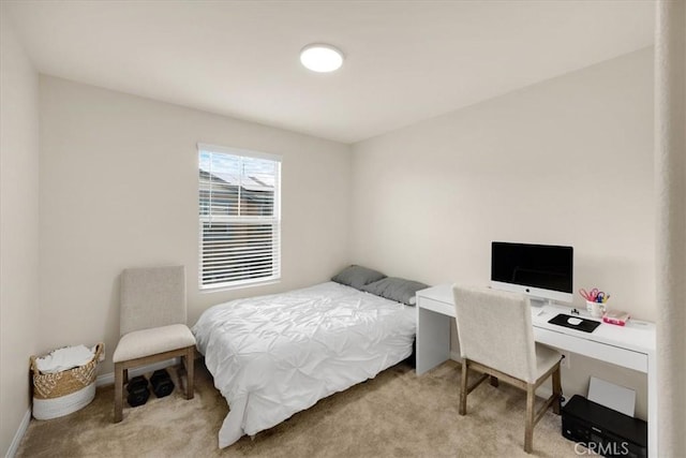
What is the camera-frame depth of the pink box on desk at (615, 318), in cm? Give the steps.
Edge pixels: (602, 315), (629, 320)
Physical size across the view ≈ 17.3 cm
Apparent size = sqrt((629 - 602)^2 + (320 - 315)^2) = 27 px
Focal length ≈ 300 px
Depth = focal length * physical size / apparent size = 300 * 17.3 / 27 = 192.2 cm
